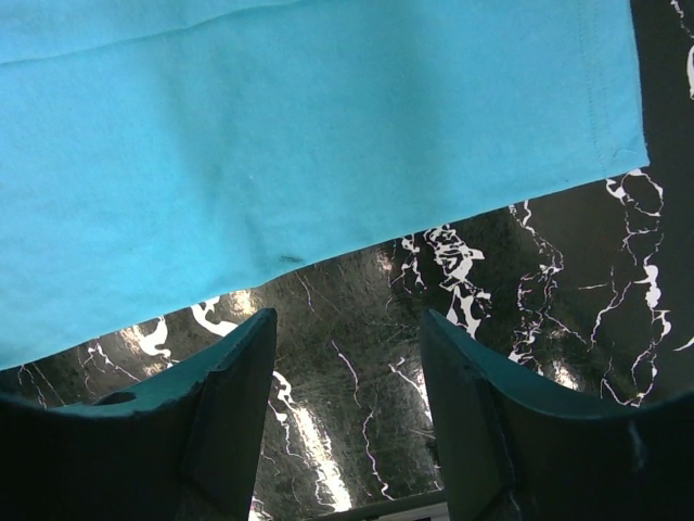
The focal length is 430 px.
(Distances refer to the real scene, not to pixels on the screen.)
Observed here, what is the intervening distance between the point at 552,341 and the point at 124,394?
0.241m

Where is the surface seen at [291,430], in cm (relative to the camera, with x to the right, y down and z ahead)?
(-4.0, 10.9, 27.9)

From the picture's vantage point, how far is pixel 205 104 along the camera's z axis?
0.192 meters

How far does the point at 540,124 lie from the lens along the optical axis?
0.651ft

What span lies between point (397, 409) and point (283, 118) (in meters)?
0.189

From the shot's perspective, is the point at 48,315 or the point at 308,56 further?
the point at 48,315

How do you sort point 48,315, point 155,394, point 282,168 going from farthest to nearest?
1. point 48,315
2. point 282,168
3. point 155,394

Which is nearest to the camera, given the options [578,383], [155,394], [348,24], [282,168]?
[155,394]

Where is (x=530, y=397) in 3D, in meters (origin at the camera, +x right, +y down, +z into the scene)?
(0.032, 0.023, 0.074)

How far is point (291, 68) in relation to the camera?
187 millimetres

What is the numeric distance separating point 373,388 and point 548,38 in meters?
0.207

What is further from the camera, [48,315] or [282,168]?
[48,315]

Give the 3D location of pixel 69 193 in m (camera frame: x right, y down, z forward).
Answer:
(-0.139, -0.035, 0.207)

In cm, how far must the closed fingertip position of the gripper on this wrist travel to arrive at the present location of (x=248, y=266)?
9.3

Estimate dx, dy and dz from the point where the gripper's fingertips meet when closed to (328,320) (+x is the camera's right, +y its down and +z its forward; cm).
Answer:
(-1.2, 1.2, 9.5)

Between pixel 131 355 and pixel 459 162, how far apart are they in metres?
0.215

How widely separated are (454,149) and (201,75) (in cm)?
12.1

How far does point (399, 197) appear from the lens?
8.34 inches

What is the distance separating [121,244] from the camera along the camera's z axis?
0.716 feet

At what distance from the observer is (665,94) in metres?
0.196

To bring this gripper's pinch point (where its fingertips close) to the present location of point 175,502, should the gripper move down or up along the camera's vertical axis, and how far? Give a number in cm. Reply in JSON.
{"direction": "down", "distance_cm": 2.0}

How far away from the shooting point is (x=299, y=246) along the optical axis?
22.1 centimetres

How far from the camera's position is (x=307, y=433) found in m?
0.281

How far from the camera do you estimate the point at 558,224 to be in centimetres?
22.2

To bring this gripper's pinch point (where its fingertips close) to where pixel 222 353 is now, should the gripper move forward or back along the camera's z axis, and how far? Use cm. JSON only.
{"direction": "back", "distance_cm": 4.6}

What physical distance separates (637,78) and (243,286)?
0.706 ft

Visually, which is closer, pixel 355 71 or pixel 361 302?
pixel 355 71
